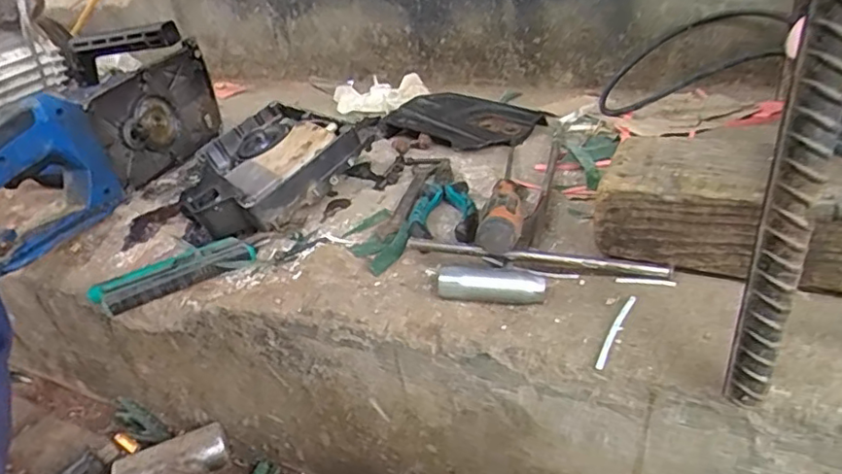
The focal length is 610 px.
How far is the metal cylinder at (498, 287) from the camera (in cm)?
39.9
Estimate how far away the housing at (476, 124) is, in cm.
67.5
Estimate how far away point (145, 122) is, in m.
0.697
